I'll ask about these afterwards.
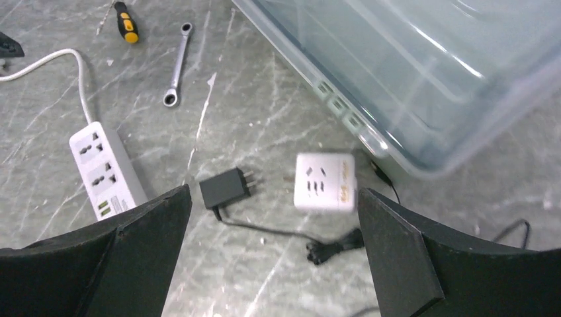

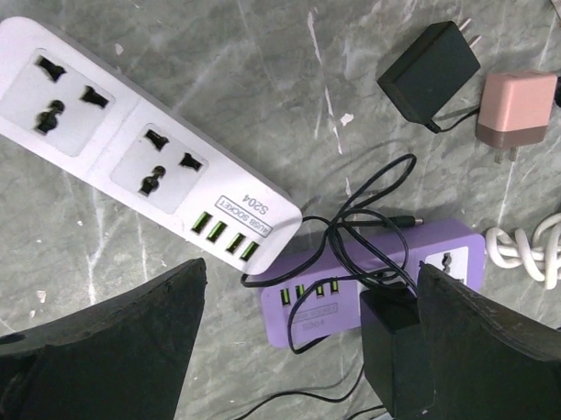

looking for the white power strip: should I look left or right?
Left.
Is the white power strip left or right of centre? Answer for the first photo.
Left.
